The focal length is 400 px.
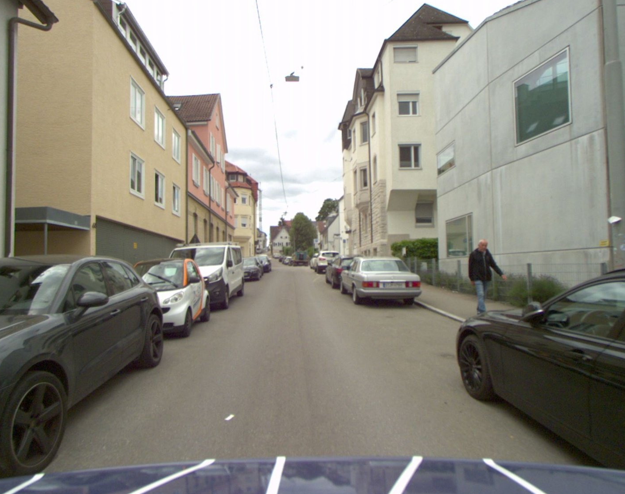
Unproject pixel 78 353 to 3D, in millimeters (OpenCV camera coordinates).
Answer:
(-2163, 979, 3519)

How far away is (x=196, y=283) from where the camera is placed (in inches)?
356

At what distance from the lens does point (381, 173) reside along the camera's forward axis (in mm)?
26183

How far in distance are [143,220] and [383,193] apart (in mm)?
15620

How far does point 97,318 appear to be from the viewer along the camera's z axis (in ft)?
11.7

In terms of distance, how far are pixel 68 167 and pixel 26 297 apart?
7.45 metres

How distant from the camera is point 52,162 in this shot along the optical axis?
11.9 meters

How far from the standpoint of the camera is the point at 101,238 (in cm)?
1239

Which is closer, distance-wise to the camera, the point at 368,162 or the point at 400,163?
the point at 400,163

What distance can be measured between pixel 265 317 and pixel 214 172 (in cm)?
2133

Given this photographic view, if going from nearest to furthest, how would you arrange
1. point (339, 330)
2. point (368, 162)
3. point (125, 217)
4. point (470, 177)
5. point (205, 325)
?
point (339, 330) < point (205, 325) < point (125, 217) < point (470, 177) < point (368, 162)

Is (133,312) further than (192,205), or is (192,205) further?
(192,205)

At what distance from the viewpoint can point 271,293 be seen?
16.6m

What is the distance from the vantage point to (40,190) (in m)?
11.1

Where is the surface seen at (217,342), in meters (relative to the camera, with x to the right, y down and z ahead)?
(-1.90, 1.85, 7.70)

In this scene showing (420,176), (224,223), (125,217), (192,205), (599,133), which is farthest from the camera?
(224,223)

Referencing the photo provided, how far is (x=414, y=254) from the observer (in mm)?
21784

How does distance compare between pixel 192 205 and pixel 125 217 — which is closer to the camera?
pixel 125 217

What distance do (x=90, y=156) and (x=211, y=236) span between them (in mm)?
16825

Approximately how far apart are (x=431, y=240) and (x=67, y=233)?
17291 millimetres

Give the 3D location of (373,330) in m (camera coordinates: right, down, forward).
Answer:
(1.27, 1.80, 8.81)

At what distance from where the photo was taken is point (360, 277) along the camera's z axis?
1183cm

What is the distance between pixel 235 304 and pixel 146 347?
8364mm
